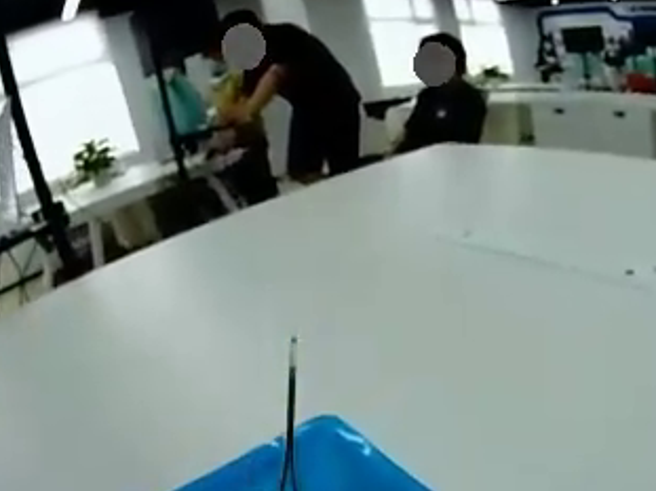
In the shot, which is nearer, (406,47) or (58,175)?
(58,175)

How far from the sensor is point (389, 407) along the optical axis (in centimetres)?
26.0

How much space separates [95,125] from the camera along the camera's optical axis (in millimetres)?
3686

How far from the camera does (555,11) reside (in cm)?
537.2

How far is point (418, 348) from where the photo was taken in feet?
1.03

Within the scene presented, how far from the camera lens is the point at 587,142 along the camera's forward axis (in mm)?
2133

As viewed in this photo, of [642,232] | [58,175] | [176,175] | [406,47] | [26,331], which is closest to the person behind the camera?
[642,232]

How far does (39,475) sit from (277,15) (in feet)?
14.11

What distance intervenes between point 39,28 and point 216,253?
13.643ft

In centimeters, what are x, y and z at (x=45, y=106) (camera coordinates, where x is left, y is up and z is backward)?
(253.6, 137.2, -337.1)

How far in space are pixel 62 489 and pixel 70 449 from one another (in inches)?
1.67

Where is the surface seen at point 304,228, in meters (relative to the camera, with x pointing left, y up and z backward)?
(0.034, 0.025, -0.651)

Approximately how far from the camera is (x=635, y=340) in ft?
0.86

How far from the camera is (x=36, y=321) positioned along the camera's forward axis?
1.727ft

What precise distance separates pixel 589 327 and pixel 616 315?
32 millimetres

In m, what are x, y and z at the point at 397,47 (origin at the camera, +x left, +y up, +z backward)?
(-0.876, 2.408, -4.989)

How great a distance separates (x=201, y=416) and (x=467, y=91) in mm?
1855

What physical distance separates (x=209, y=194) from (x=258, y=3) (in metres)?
3.16

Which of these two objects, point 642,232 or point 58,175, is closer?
point 642,232

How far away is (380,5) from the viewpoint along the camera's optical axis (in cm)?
482.5

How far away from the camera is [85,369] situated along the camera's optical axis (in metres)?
0.37

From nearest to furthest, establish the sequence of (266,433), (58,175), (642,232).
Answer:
(266,433)
(642,232)
(58,175)

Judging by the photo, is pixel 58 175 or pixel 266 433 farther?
pixel 58 175
